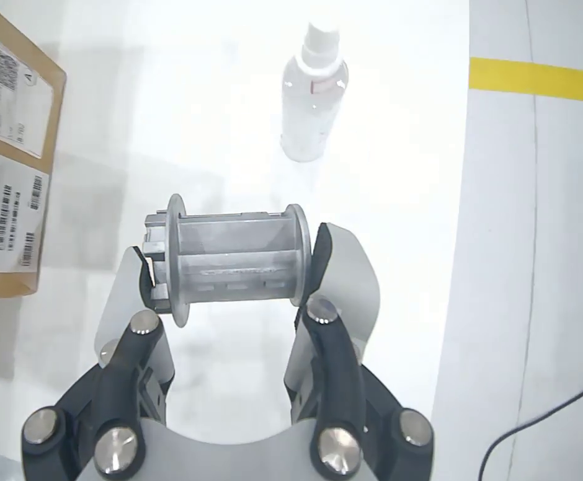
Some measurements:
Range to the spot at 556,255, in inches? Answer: Around 34.7 in
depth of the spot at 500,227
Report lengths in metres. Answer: Around 0.881 m
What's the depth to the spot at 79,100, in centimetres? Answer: Around 27.6 cm
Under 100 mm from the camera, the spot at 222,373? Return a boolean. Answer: False
